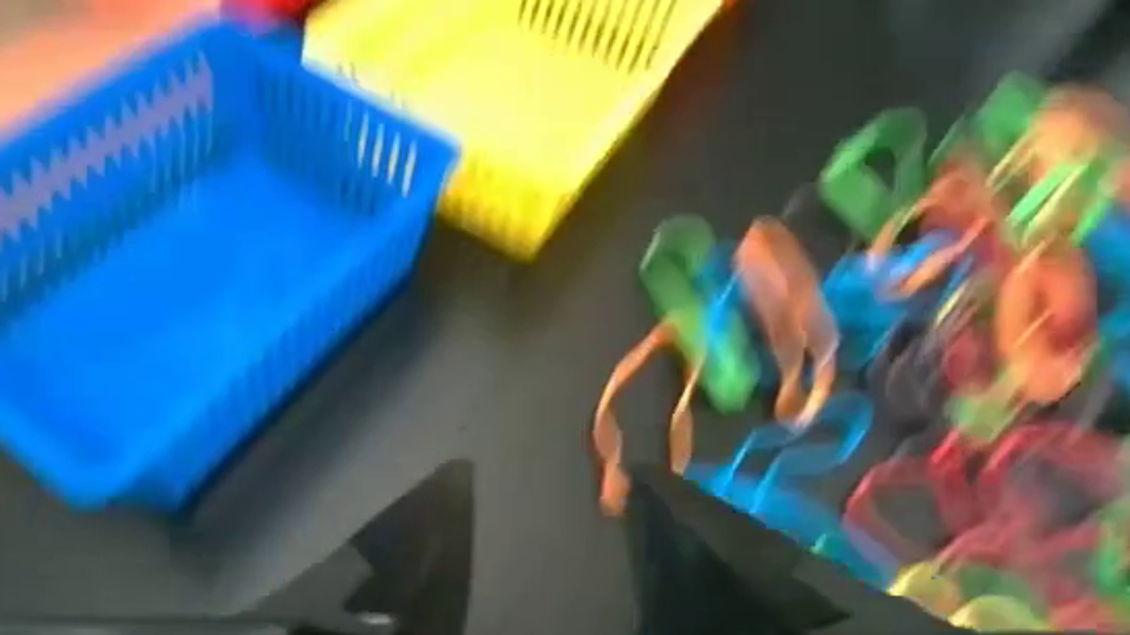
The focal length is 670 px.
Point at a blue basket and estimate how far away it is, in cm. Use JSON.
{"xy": [125, 278], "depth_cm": 23.8}
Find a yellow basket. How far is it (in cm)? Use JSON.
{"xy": [530, 73], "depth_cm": 31.6}
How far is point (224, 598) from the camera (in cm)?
19.6
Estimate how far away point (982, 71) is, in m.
0.365
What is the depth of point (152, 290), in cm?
23.7
